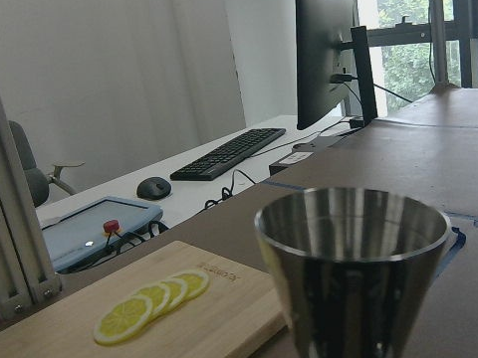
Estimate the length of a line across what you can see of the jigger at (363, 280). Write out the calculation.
True size ~ 3.8 cm
Opposite edges: (273, 280), (432, 280)
Apparent size = 432 - 273 = 159 px
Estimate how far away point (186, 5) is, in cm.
242.7
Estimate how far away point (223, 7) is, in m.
2.312
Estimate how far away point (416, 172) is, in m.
0.781
